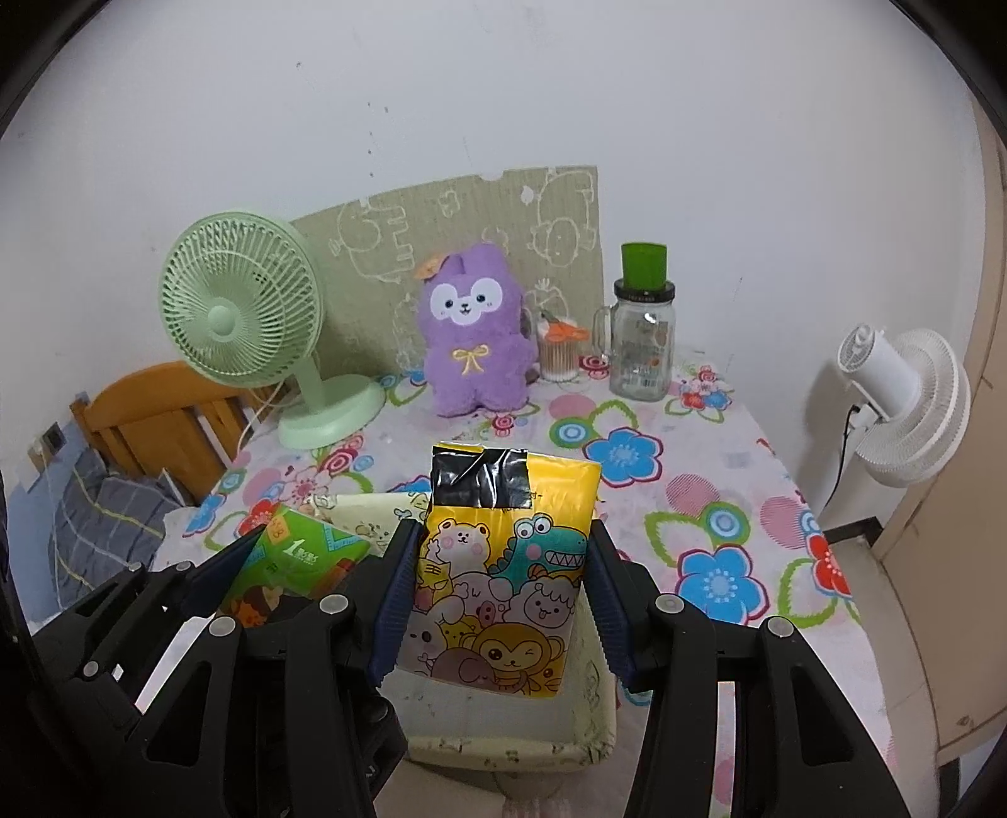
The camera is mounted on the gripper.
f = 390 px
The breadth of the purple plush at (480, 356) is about 4.8 inches.
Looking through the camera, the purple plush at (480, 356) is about 17.6 inches away.
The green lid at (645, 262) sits 14.4 inches from the camera.
